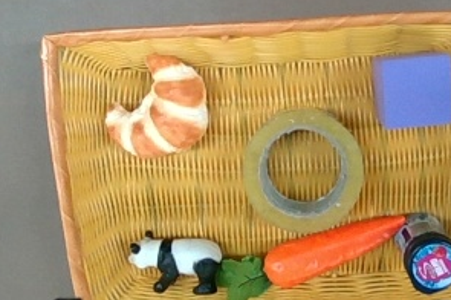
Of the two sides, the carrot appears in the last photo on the right.
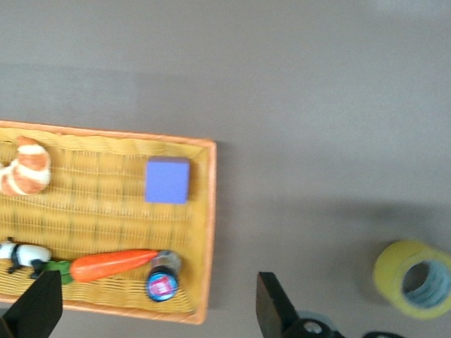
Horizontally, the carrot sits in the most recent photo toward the left.
